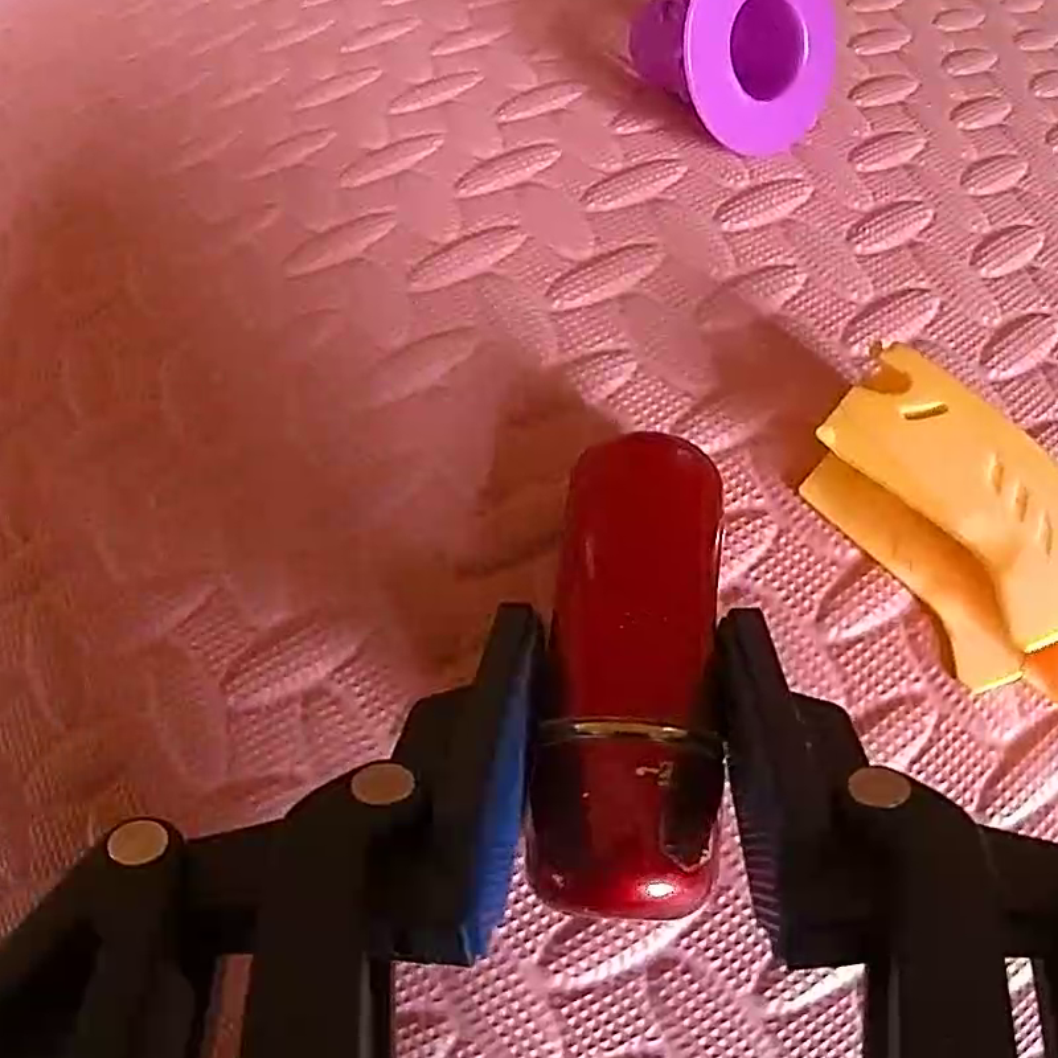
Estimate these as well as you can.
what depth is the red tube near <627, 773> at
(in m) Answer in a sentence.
In this image, the depth of the red tube near <627, 773> is roughly 0.095 m.
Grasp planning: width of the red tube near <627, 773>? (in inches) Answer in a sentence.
The real width of the red tube near <627, 773> is roughly 0.9 in.
